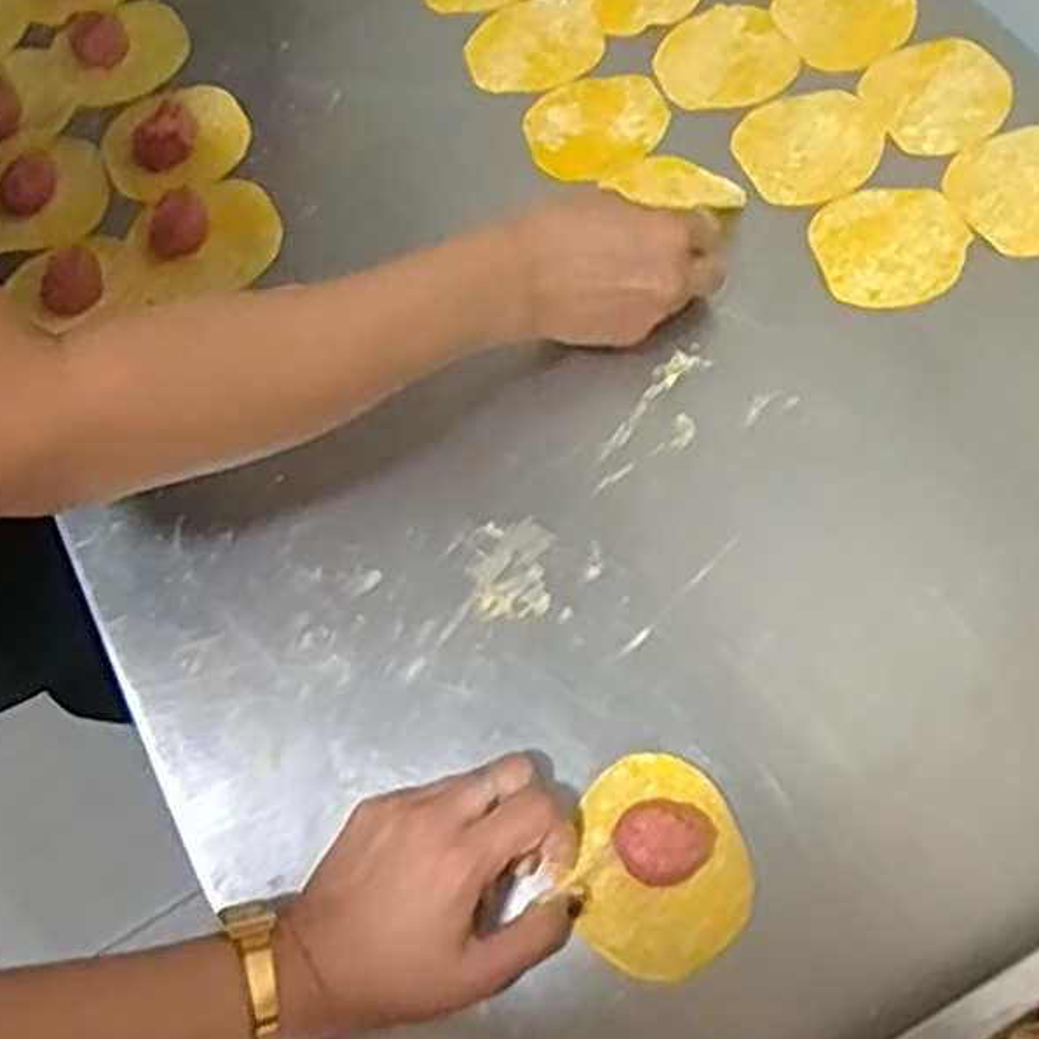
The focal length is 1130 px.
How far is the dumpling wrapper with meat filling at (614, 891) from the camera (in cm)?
46.9
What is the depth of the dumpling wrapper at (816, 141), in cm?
65.0
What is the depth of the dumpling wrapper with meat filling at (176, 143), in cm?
67.7
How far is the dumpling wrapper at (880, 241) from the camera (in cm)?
61.4
